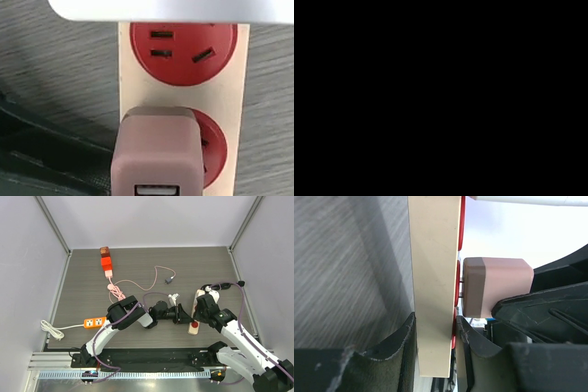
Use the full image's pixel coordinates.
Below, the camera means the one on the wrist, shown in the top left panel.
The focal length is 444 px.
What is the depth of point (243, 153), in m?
0.218
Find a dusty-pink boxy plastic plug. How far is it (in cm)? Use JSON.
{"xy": [157, 183], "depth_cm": 12.0}
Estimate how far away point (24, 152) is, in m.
0.200
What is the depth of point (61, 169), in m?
0.204
